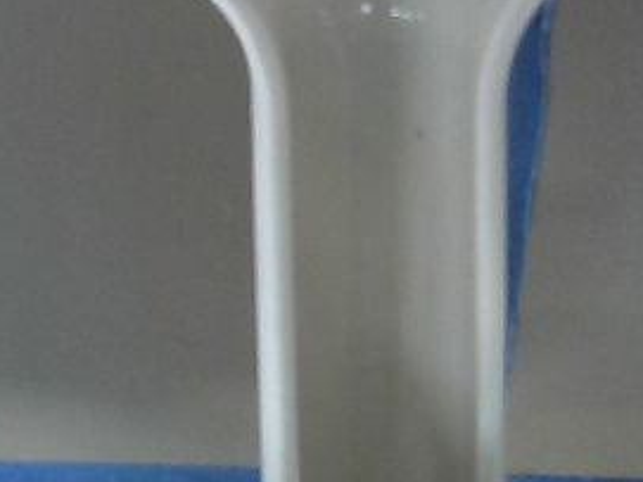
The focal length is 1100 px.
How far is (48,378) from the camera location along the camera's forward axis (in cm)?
20.4

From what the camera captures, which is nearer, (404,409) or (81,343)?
(404,409)

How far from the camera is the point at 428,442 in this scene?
14.3cm

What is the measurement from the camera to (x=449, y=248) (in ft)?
0.468

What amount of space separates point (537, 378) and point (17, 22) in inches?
4.51

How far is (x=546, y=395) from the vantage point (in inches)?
8.35

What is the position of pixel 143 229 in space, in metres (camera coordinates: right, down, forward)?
(-0.032, -0.002, 0.199)

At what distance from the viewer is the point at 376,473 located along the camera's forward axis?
0.472 ft

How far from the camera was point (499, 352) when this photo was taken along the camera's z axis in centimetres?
14.2

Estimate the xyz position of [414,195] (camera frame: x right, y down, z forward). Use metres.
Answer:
(0.012, -0.006, 0.144)

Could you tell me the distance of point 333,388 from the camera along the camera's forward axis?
14.3 cm

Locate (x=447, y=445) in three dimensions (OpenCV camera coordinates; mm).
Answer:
(16, 27, 142)

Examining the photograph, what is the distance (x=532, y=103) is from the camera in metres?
0.200

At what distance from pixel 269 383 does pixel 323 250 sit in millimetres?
19

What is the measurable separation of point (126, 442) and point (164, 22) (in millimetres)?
78

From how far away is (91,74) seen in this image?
19.3cm

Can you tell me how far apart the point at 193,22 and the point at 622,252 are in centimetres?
8.9

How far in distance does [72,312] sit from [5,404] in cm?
2.3

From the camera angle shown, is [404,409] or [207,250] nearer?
[404,409]
